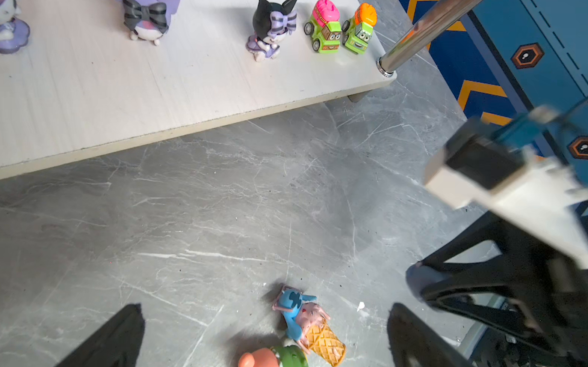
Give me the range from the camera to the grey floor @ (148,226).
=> It's roughly 22.3 centimeters from the lens.
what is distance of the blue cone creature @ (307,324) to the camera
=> Somewhere near 24.1 centimeters.
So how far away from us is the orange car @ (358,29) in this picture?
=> 32.1 centimeters or so.
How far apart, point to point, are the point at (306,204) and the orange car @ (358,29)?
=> Straight line: 21.4 centimeters.
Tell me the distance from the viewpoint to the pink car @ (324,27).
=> 29.1 centimeters.
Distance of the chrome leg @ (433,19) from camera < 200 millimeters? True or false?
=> false
